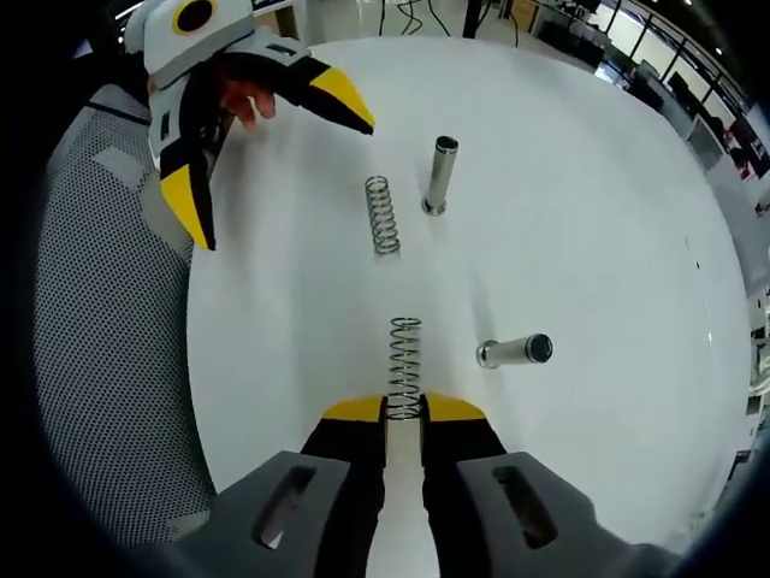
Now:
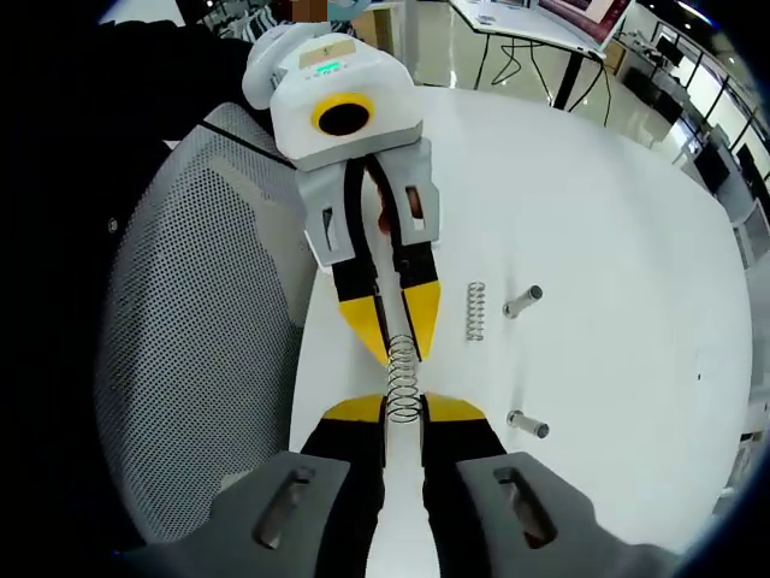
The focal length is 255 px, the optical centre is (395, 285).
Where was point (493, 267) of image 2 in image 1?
[399, 166]
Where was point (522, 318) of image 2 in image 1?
[452, 215]
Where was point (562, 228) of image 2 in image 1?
[480, 119]
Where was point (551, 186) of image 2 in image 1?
[457, 88]
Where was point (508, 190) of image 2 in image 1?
[405, 98]
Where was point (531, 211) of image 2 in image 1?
[436, 109]
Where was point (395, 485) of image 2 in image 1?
hidden
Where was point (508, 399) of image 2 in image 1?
[469, 325]
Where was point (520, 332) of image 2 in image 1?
[457, 231]
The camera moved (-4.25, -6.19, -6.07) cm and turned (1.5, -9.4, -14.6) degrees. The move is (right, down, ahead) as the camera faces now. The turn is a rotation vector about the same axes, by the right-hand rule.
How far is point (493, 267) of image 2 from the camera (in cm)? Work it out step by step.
Same point in image 1: (399, 166)
Lens distortion: too large to triangulate
Depth by eye ≈ 24.0 cm
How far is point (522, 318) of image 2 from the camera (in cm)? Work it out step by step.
Same point in image 1: (452, 215)
Lens distortion: too large to triangulate
Depth by eye ≈ 22.1 cm
